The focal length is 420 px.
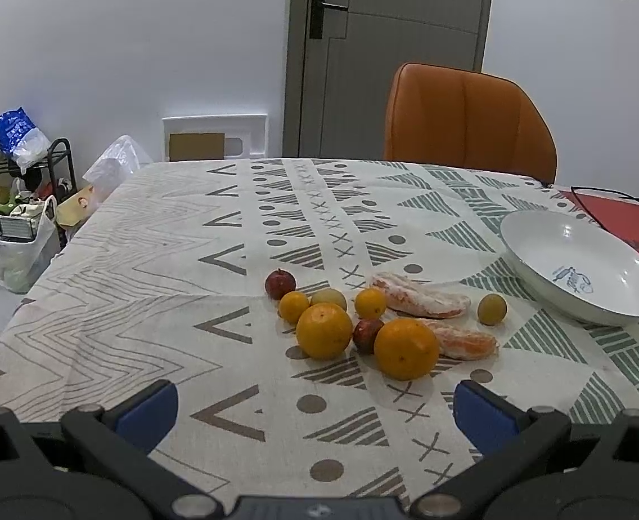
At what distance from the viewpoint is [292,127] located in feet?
5.882

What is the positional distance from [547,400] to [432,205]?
31.6 centimetres

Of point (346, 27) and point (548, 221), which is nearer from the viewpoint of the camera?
point (548, 221)

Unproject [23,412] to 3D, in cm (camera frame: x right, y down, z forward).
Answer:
(-19.6, 9.7, 21.2)

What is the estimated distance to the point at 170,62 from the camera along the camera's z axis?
61.72 inches

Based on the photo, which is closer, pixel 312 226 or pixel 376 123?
pixel 312 226

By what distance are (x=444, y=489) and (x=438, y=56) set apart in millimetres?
1963

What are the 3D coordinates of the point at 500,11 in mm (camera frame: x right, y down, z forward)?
(796, -1112, 1494)

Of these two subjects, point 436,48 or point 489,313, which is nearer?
point 489,313

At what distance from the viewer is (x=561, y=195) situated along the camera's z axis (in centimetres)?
61.1

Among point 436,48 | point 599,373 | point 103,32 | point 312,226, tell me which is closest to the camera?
point 599,373

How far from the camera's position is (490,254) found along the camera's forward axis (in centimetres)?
43.0

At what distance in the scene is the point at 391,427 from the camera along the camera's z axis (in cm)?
23.9

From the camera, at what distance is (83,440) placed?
0.233 feet

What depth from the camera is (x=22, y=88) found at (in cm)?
146.6

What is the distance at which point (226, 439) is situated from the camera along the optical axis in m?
0.222

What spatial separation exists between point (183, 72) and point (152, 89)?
15.5 centimetres

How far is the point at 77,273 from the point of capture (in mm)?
347

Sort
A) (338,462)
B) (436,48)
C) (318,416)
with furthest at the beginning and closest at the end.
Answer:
(436,48)
(318,416)
(338,462)

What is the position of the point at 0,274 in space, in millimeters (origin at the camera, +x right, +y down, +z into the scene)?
(-1405, 42, 1450)

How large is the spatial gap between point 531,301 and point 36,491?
40.2cm

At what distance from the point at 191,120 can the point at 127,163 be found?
33.5 cm

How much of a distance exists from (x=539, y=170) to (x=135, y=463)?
1062 millimetres
